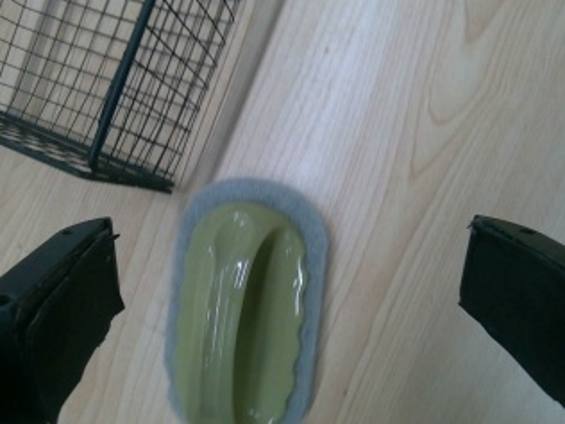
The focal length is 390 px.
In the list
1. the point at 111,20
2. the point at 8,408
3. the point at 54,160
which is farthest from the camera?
the point at 111,20

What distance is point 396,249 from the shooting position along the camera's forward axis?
0.20 m

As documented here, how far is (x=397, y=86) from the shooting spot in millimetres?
202

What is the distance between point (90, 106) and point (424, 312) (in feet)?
0.74

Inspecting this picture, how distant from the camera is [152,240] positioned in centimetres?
22.6

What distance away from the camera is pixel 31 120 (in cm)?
24.3

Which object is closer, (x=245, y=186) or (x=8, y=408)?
(x=8, y=408)

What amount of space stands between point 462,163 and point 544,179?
0.116 ft

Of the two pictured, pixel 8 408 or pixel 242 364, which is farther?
pixel 242 364

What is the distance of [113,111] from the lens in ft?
0.45

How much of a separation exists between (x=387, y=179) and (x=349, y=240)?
0.04m

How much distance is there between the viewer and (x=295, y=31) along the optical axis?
0.21 metres

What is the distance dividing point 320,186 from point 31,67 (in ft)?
0.68

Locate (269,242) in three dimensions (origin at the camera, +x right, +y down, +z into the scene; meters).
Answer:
(-0.007, 0.014, 0.182)

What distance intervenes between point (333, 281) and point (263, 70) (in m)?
0.12

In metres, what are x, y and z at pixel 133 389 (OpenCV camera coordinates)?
(-0.090, 0.107, 0.226)

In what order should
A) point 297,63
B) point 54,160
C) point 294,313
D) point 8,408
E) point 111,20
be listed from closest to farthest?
point 8,408, point 54,160, point 294,313, point 297,63, point 111,20

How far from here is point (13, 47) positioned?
246 millimetres

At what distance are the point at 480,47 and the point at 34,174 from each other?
267 mm

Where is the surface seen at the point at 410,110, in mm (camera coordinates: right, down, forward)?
(63, -51, 201)

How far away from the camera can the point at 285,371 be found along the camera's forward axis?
0.19m

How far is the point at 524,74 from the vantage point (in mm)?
192

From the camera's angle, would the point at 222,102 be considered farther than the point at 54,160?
Yes
